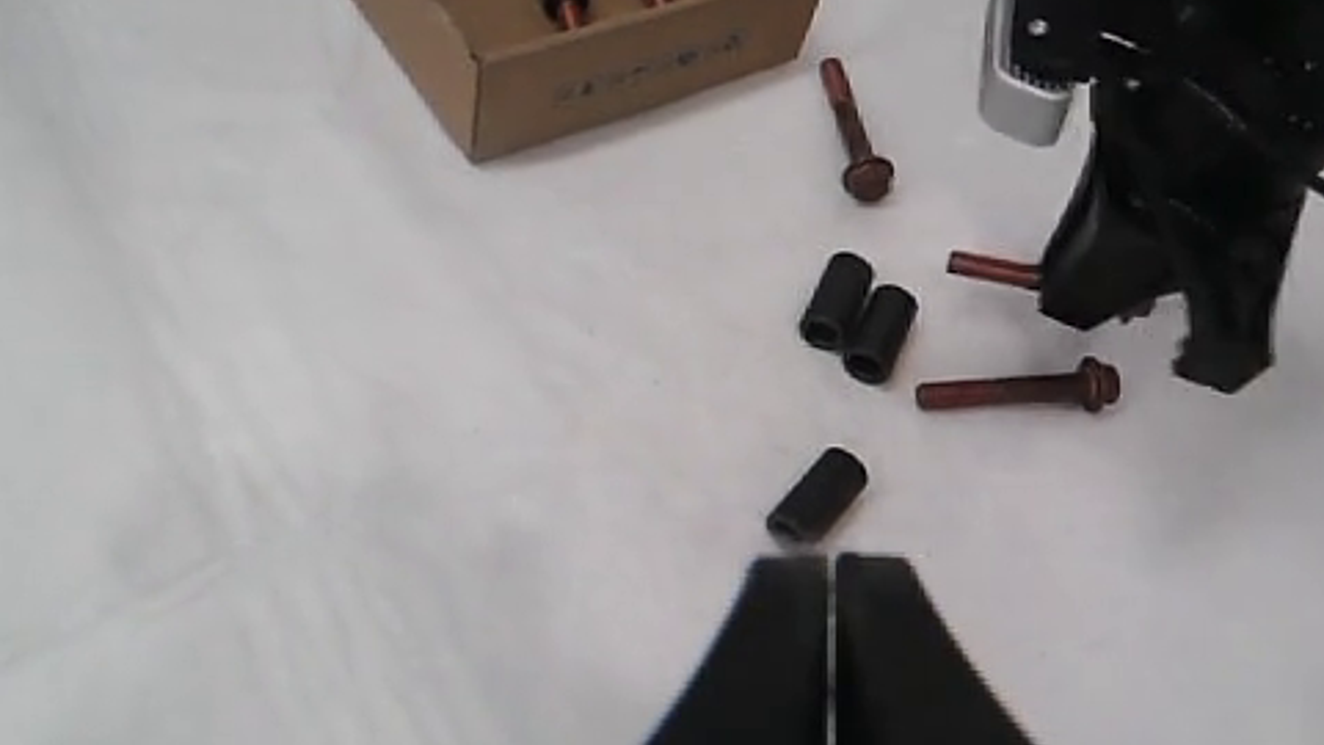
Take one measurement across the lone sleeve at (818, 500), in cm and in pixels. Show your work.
Actual span ≈ 3.7 cm
Opposite edges: (783, 541), (857, 455)
Apparent span = sqrt((857 - 783)^2 + (541 - 455)^2) = 113 px
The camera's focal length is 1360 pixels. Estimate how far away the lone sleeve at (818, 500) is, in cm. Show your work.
Depth = focal length * actual span / apparent span = 1360 * 3.7 / 113 = 44.5 cm
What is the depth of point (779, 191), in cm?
52.9
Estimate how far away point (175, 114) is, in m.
0.48
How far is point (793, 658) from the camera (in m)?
0.10
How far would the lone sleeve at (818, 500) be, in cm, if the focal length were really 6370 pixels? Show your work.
Depth = focal length * actual span / apparent span = 6370 * 3.7 / 113 = 208.6 cm
